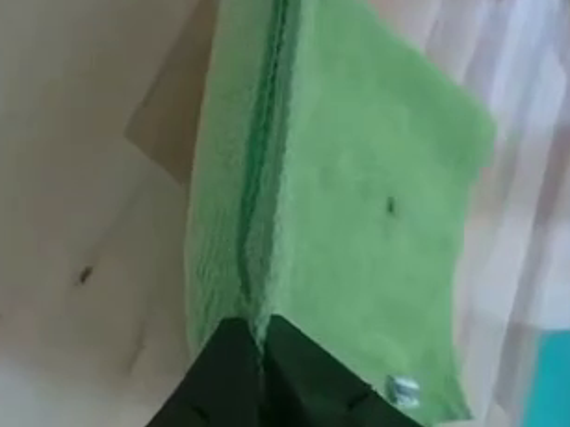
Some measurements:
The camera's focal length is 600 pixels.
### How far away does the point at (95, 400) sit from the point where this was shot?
0.187 metres

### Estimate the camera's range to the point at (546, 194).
0.483 metres

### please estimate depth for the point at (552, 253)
0.489 metres

